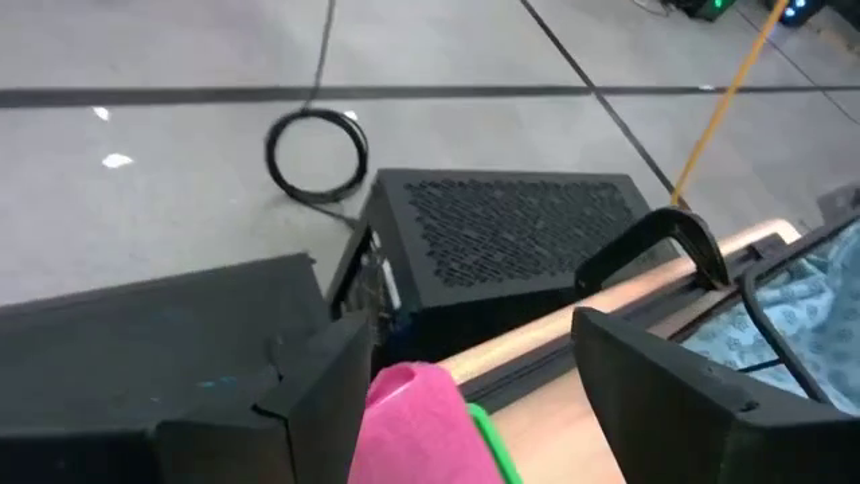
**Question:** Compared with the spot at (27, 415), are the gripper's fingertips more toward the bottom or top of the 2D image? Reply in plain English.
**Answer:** The gripper's fingertips are nearer the top of the 2D image than the spot at (27, 415).

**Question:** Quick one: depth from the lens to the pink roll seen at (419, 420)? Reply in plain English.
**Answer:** Approximately 0.164 m.

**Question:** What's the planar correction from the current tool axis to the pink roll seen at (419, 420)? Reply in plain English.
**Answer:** Move 0.015 m to the left and 0.062 m down.

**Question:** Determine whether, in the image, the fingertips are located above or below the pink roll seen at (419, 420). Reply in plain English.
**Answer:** In the image, the fingertips are above the pink roll seen at (419, 420).

